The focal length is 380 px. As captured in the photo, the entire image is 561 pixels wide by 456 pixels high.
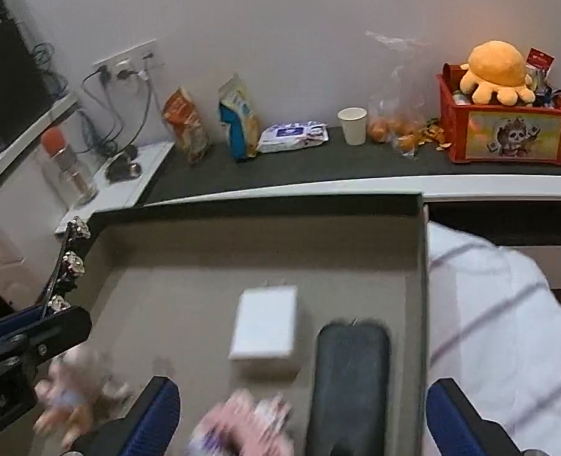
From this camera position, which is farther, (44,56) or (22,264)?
(44,56)

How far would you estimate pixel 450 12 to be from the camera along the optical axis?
0.809 meters

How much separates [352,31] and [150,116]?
0.684 metres

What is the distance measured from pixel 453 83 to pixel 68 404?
1.000 m

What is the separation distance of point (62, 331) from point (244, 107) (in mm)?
962

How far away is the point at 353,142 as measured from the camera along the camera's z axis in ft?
3.308

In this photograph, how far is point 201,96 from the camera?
1.111 m

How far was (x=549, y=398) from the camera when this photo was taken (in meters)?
0.164

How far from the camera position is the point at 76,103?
1.152 meters

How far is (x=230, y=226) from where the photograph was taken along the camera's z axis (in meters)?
0.293

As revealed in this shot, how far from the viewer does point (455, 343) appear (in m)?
0.210

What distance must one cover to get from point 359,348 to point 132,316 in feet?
0.614

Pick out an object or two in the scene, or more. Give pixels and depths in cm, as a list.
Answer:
- white striped cloth (512, 306): 21.6 cm
- black case (344, 454): 16.4 cm

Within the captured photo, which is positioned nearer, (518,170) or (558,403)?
(558,403)

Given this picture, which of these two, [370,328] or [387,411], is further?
[370,328]

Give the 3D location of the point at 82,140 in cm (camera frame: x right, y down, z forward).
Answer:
(-69.0, -32.8, 119.1)

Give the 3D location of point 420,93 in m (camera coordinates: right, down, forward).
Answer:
(0.373, -0.377, 0.950)

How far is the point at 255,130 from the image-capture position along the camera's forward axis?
3.560 ft
